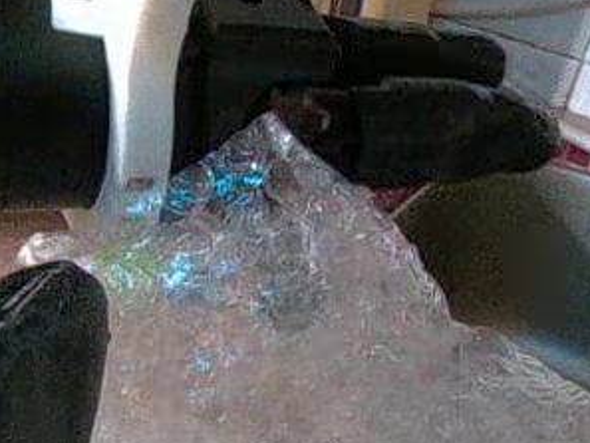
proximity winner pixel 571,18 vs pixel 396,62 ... Pixel 396,62
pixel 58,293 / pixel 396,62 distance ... 12.7 centimeters
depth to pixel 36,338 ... 7.8 centimeters
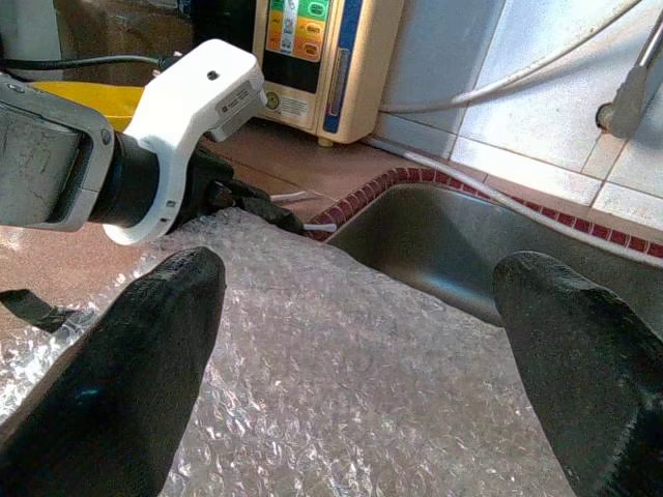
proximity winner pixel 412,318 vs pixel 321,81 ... Pixel 412,318
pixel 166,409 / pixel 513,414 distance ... 14.0 centimeters
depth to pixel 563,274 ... 8.1 centimeters
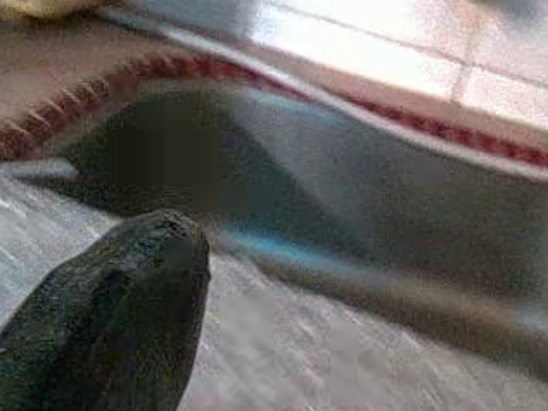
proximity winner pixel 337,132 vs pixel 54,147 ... Pixel 54,147
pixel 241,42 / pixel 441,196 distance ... 21.5 centimeters
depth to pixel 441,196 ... 52.0 centimeters
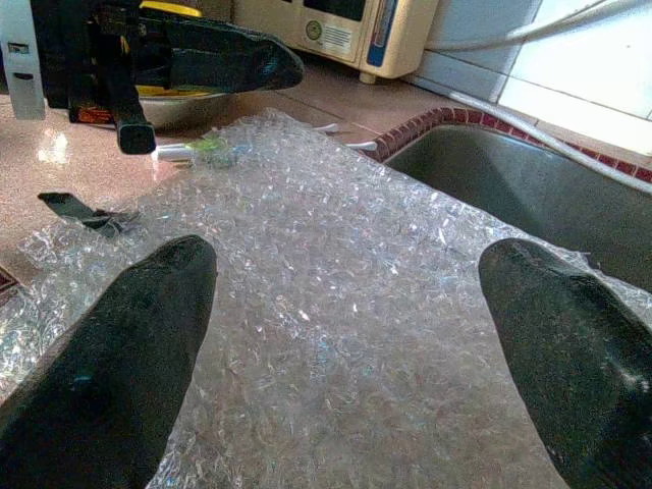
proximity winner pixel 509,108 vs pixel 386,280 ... Pixel 386,280
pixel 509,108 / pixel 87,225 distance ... 51.3 centimeters
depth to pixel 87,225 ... 16.6 centimeters
